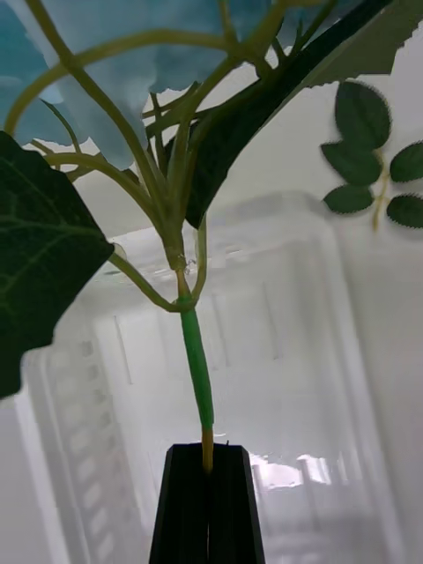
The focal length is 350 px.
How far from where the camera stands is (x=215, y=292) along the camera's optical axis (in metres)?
0.347

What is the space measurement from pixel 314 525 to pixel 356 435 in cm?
10.1

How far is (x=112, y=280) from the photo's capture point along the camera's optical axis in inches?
14.20

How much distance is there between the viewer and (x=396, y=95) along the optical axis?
0.313 m

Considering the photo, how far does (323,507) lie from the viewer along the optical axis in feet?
1.092

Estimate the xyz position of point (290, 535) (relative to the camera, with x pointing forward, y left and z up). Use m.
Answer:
(0.340, -0.080, -0.253)

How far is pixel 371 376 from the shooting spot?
1.080 feet

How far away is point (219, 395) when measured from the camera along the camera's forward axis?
1.140ft

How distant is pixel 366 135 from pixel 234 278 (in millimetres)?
179

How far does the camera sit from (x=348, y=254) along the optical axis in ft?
1.077

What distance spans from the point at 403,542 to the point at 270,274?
0.289 meters

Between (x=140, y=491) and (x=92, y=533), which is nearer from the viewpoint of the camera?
(x=92, y=533)

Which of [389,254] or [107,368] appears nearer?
[389,254]

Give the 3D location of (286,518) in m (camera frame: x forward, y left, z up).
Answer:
(0.340, -0.077, -0.236)

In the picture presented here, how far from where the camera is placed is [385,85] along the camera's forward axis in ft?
1.032

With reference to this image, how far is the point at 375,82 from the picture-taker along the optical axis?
316 mm

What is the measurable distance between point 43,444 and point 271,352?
21.2cm

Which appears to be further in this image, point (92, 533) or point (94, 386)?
point (94, 386)

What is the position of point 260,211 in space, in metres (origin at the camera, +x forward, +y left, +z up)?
(0.341, -0.050, 0.070)

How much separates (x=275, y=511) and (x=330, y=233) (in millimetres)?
281

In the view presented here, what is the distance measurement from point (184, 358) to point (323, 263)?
16.8 cm
